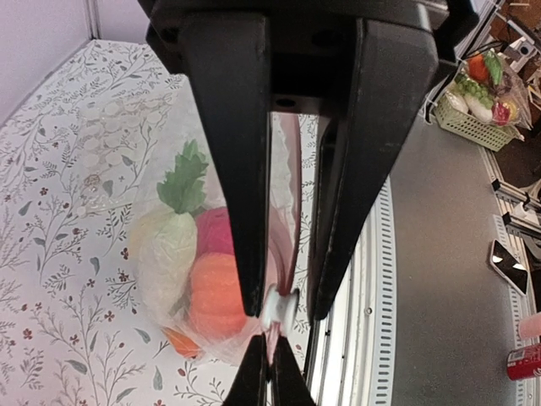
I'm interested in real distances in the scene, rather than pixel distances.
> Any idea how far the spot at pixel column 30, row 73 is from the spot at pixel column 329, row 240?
79.8 cm.
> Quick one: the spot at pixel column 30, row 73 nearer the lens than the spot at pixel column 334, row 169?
No.
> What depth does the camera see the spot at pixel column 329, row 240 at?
7.2 cm.
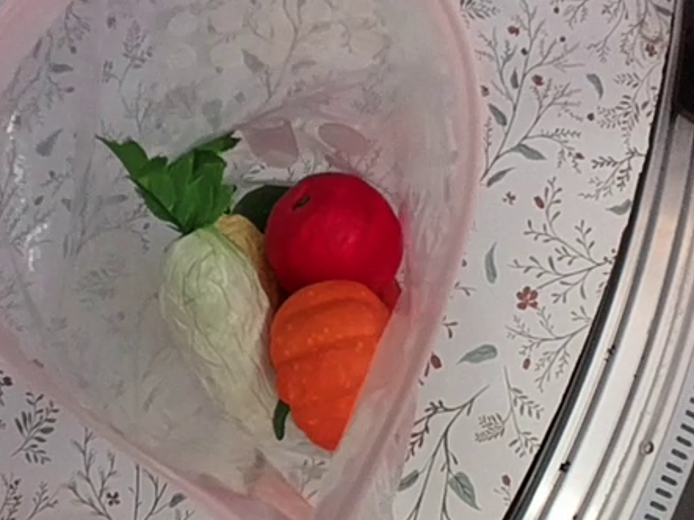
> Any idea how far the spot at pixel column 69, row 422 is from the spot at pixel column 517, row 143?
42.9 cm.
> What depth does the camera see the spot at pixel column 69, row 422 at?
37.0 cm.
